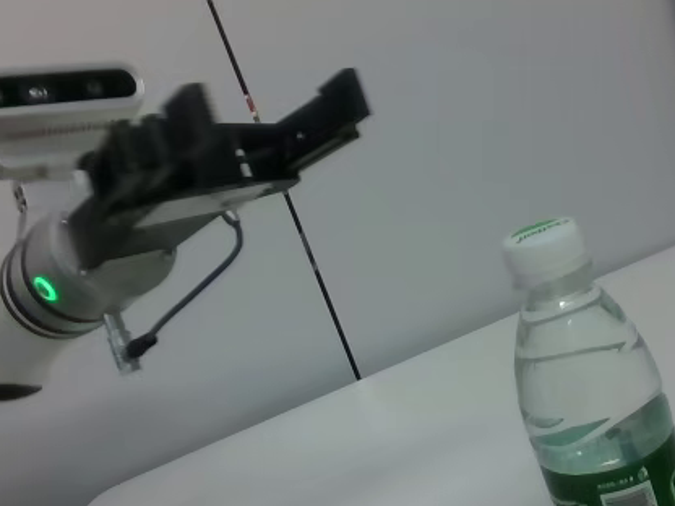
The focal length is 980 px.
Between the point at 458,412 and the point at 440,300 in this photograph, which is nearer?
the point at 458,412

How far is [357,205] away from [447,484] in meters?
0.293

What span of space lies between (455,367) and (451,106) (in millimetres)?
215

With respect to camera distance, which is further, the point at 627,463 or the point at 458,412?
the point at 458,412

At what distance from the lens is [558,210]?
0.842 metres

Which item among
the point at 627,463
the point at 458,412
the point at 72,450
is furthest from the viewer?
the point at 72,450

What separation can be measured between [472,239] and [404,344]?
10.9cm

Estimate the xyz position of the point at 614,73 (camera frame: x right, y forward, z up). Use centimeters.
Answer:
(23.3, 82.3, 15.1)

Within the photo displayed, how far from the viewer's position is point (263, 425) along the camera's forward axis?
2.619 ft

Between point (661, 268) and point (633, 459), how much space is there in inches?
18.46

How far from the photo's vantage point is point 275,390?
0.824 m

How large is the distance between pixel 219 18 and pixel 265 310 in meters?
0.231

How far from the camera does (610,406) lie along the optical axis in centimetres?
37.8

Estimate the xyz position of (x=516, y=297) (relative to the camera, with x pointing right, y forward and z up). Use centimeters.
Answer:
(15.7, 85.2, -3.9)

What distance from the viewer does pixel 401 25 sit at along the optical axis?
791mm

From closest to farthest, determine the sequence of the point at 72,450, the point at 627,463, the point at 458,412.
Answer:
the point at 627,463
the point at 458,412
the point at 72,450

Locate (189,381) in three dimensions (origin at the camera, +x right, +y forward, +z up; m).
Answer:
(-0.119, 0.802, -0.104)

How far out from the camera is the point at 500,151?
823 mm

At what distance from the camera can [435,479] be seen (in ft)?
1.982

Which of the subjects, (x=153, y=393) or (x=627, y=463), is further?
(x=153, y=393)

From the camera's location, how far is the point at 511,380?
70.8 cm

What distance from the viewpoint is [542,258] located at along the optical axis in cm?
37.7

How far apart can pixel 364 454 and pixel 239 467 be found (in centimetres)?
11.0
